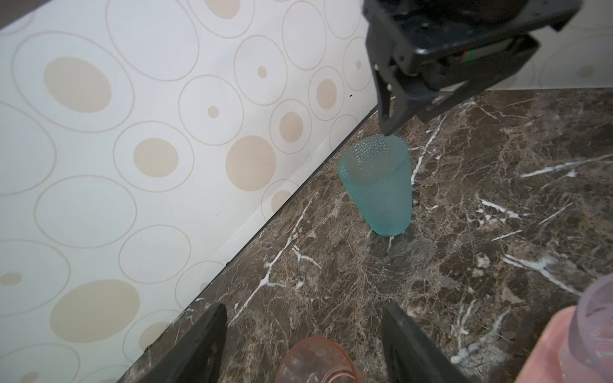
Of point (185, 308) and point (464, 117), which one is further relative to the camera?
point (185, 308)

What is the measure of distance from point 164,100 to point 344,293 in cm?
36.4

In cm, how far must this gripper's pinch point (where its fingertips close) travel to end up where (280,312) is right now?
23.8

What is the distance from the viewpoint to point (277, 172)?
0.468 m

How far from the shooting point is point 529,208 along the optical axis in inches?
9.56

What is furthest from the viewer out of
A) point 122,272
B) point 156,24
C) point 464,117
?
point 464,117

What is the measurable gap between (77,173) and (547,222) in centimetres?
56.9

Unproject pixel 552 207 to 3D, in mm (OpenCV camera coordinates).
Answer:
(271, 17, 234)

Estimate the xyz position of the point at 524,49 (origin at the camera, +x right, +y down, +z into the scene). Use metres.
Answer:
(0.129, -0.077, 0.125)

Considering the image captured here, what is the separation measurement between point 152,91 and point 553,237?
1.680 ft

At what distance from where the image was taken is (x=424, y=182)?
33.0cm

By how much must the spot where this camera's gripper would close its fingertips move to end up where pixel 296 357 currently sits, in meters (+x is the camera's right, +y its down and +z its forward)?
(-0.006, 0.086, 0.095)

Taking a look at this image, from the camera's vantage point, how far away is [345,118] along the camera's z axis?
0.530 meters

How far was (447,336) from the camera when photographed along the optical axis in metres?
0.207

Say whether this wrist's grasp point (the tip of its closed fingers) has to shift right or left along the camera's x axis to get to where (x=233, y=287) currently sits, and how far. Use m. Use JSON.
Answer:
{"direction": "left", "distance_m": 0.122}

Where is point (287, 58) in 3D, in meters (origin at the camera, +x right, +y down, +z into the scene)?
(-0.032, -0.237, 0.408)

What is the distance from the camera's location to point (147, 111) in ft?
1.023

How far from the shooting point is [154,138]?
327 mm

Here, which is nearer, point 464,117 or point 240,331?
point 240,331

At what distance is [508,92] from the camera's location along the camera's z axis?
36.6 cm

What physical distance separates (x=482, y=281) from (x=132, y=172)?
0.468 meters

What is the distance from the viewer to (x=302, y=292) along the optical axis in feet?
1.005

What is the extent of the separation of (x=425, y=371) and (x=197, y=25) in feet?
1.387

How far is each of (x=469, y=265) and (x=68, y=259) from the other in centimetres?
52.5

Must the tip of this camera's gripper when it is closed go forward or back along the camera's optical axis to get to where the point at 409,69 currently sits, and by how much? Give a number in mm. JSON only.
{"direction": "forward", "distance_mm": 20}

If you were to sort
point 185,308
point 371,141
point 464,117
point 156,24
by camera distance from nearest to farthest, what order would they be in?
point 371,141 → point 156,24 → point 464,117 → point 185,308
